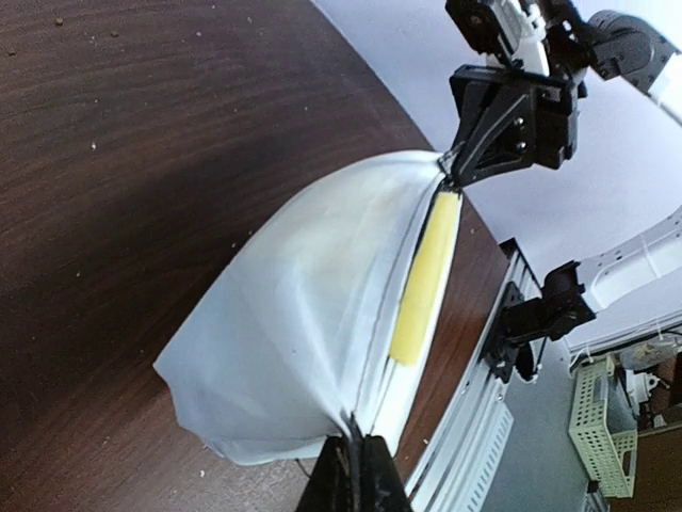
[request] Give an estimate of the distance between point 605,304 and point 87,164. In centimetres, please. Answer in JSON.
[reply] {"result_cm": 58.2}
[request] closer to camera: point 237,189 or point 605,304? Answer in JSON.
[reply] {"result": "point 237,189"}
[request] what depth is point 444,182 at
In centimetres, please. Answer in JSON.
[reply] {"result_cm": 21.8}
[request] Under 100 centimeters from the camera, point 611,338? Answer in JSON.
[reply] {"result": true}
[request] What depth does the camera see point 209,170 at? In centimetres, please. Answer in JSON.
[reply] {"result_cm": 30.3}
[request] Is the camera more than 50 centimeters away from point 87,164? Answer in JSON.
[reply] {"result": false}
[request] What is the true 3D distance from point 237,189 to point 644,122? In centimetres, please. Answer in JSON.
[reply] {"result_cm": 64.1}
